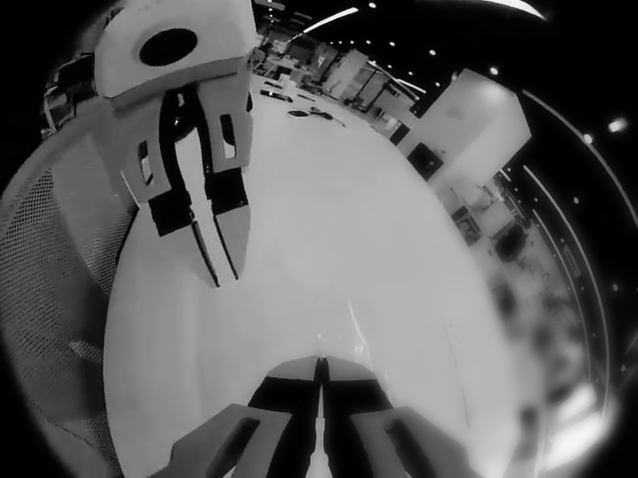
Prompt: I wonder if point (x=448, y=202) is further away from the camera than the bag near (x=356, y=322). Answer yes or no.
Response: yes

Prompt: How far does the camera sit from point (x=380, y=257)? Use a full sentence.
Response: Point (x=380, y=257) lies at roughly 0.407 meters from the camera.

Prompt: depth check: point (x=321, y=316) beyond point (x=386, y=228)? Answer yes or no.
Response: no

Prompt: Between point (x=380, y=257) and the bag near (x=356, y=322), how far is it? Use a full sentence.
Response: The real-world distance between the bag near (x=356, y=322) and point (x=380, y=257) is approximately 0.167 meters.

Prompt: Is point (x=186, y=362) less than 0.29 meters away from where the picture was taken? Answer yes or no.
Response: yes

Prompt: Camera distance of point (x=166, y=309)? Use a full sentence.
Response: The camera's distance to point (x=166, y=309) comes out to 0.163 meters.

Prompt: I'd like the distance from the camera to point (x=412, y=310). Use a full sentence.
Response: From where the picture was taken, point (x=412, y=310) is about 0.360 meters away.

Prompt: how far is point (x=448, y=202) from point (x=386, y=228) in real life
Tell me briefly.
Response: Straight-line distance, point (x=386, y=228) to point (x=448, y=202): 2.412 meters.

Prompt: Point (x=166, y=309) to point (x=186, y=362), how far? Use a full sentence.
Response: Point (x=166, y=309) and point (x=186, y=362) sit about 0.057 meters from each other.

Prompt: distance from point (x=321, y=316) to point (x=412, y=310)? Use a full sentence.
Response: The distance separating point (x=321, y=316) and point (x=412, y=310) is roughly 0.208 meters.

